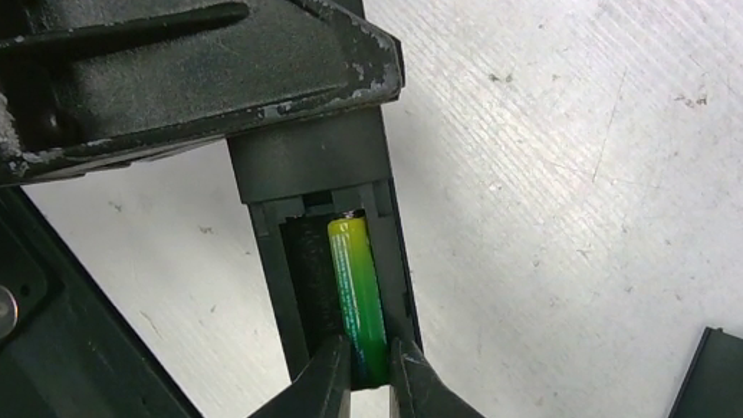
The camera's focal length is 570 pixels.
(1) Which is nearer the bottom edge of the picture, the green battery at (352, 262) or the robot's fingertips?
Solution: the robot's fingertips
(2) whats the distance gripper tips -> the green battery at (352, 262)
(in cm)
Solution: about 2.6 centimeters
